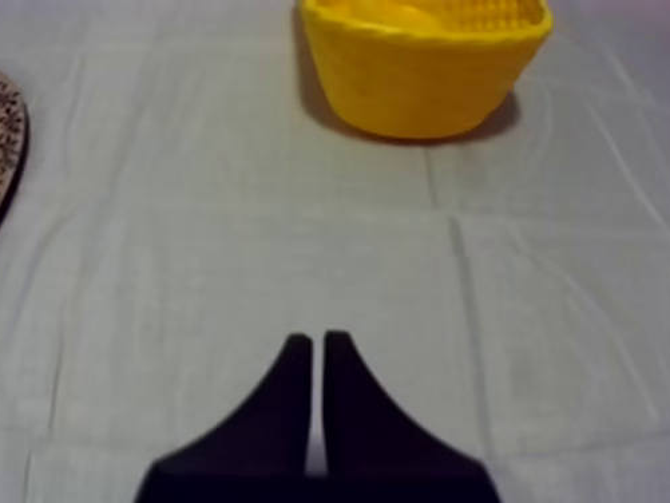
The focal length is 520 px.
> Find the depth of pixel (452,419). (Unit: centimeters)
26.2 centimeters
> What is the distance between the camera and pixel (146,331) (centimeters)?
27.3 centimeters
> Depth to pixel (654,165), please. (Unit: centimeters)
39.7 centimeters
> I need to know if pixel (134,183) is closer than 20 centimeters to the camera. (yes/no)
No
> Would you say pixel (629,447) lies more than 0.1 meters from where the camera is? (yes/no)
Yes
